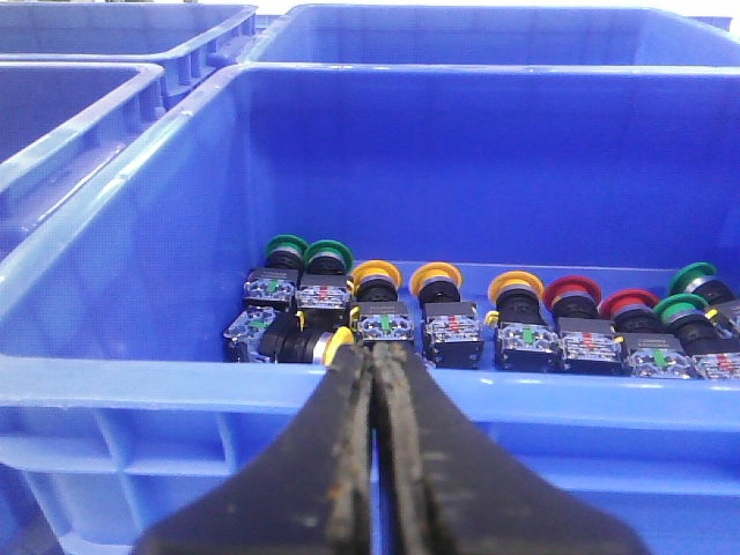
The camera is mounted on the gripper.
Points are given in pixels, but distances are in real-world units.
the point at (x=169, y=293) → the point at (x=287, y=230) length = 184 millimetres.
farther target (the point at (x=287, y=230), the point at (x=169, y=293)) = The point at (x=287, y=230).
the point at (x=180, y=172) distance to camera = 287 millimetres.
